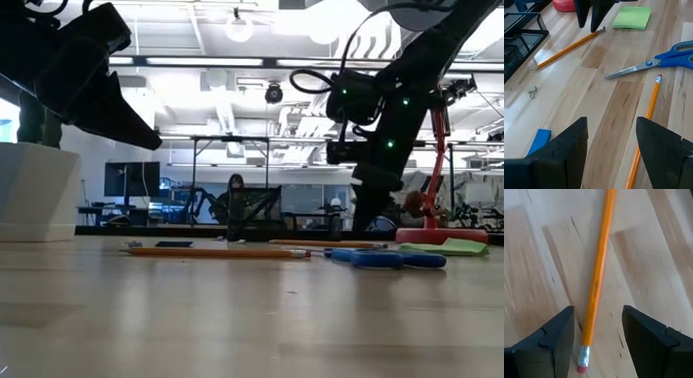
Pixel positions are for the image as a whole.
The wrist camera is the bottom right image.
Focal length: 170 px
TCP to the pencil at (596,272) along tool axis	2.5 centimeters.
